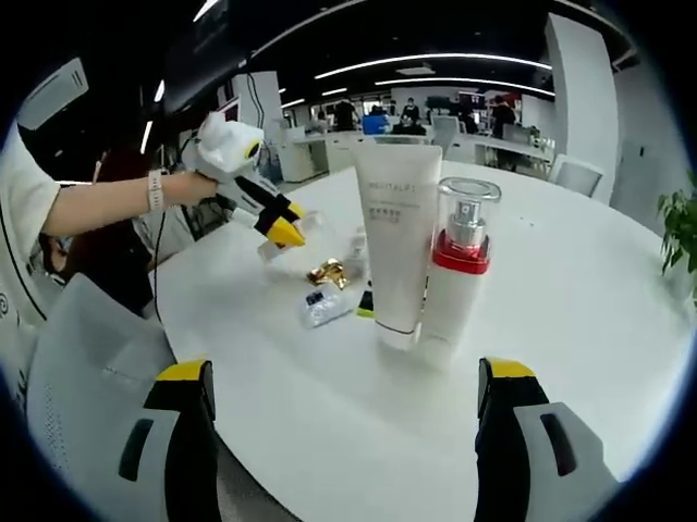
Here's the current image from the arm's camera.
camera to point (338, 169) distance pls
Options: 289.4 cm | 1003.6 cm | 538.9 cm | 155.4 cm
289.4 cm

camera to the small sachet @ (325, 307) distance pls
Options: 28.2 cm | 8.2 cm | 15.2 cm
28.2 cm

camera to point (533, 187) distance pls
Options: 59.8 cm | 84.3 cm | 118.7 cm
59.8 cm

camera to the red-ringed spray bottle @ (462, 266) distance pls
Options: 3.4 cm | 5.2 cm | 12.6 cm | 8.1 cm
12.6 cm

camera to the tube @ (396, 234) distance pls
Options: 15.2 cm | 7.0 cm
15.2 cm

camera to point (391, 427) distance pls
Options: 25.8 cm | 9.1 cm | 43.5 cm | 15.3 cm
15.3 cm

